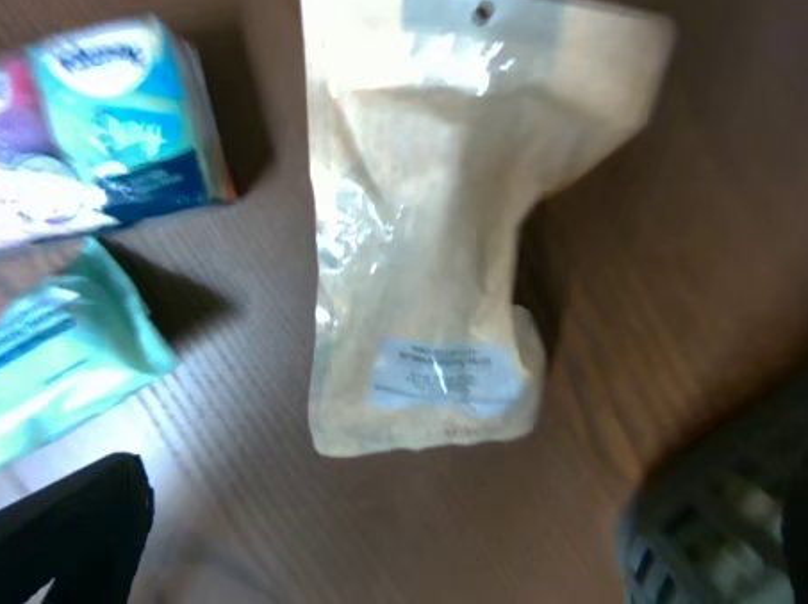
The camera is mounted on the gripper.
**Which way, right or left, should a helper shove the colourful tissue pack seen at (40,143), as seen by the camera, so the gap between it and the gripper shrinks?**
Right.

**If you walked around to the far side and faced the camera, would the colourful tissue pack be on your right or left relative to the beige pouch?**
Right.

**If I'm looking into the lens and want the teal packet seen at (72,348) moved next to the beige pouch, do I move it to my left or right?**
Left.

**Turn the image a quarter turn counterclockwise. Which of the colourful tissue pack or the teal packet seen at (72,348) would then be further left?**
The colourful tissue pack.

